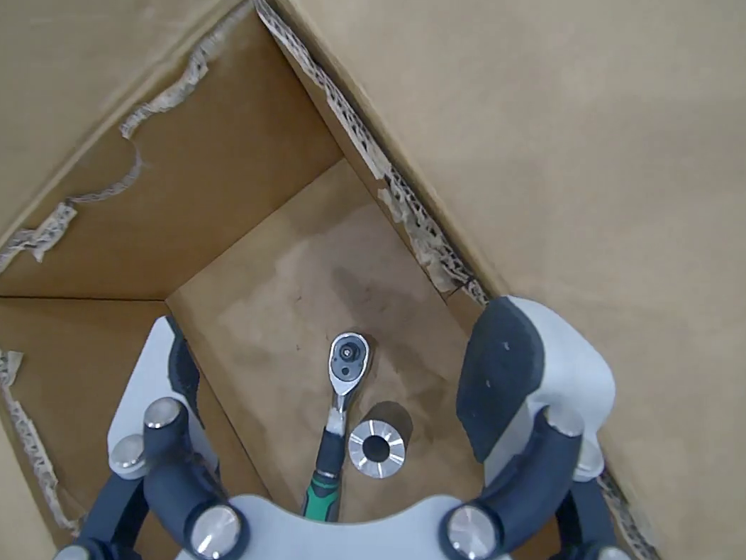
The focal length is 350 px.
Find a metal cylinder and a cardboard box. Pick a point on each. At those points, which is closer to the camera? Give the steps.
Metal cylinder: at (378, 443), depth ≈ 25.3 cm
Cardboard box: at (576, 112), depth ≈ 9.5 cm
Depths: 9.5 < 25.3
Closer: cardboard box
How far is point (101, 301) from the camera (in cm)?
26.8
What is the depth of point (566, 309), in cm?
9.8
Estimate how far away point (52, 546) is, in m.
0.16
